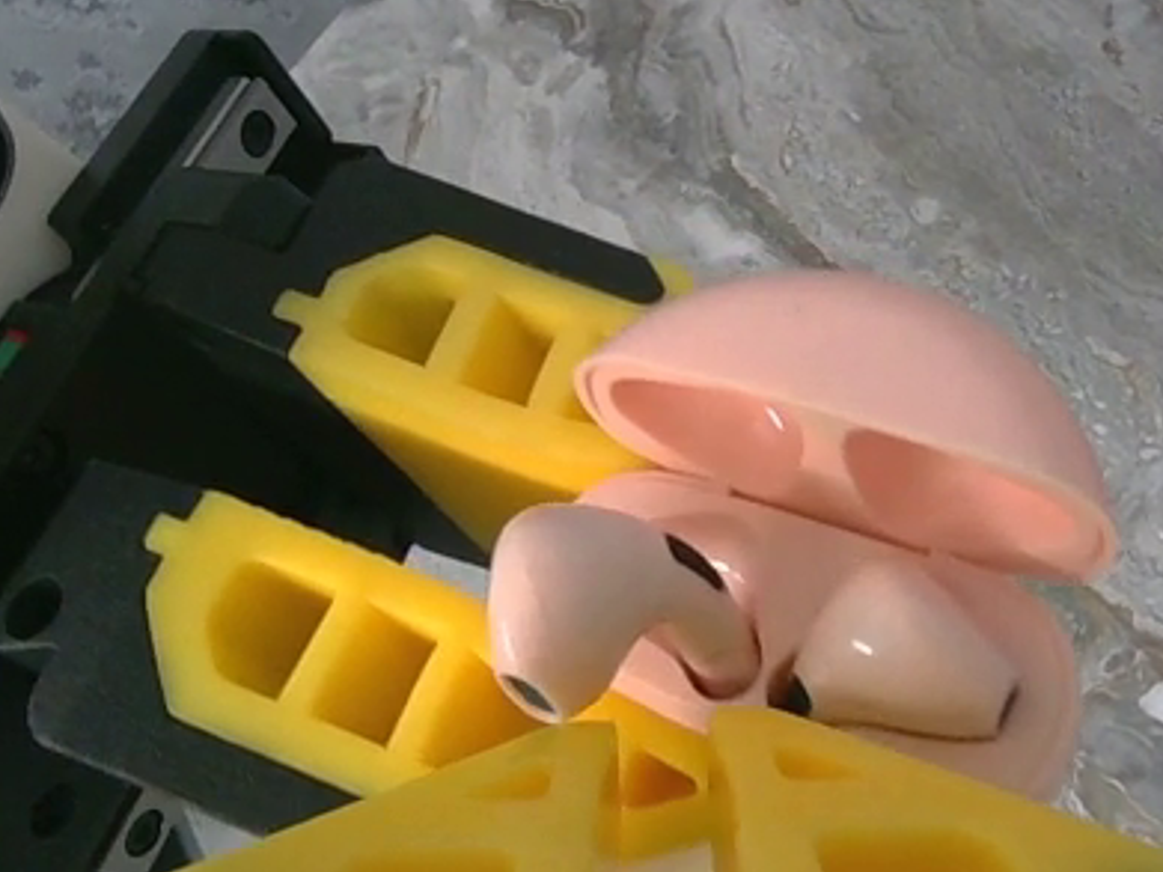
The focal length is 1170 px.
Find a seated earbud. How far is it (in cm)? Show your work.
Pixel: (899, 656)
Edge pixels: (808, 638), (1009, 662)
Size in pixels = √((1009 − 808)² + (662 − 638)²) = 202 px
Real size ≈ 1.6 cm
Depth = focal length × real size ÷ size in pixels = 1170 × 1.6 ÷ 202 = 9.3 cm
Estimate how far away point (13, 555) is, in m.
0.115
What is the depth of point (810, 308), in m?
0.094
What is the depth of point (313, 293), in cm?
12.1
